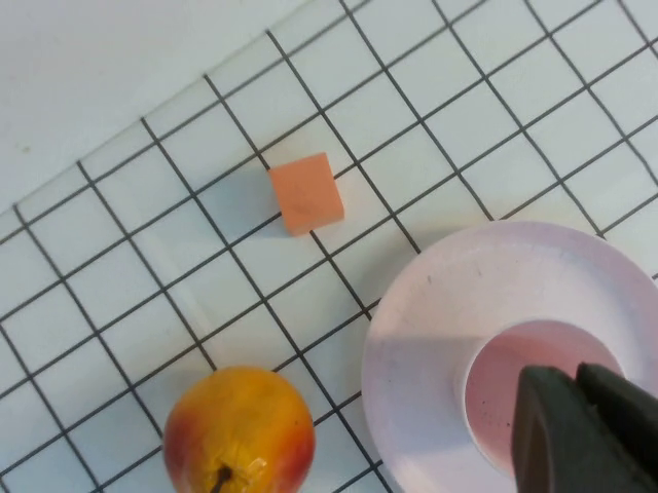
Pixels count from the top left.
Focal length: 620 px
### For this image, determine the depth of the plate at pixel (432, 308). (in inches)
15.2 inches

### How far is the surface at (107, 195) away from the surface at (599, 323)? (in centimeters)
31.7 centimeters

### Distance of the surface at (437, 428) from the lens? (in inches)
14.9 inches

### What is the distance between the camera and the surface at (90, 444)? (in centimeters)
38.8 centimeters

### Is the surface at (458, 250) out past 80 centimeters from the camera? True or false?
False

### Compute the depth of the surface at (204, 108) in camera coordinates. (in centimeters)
41.0 centimeters

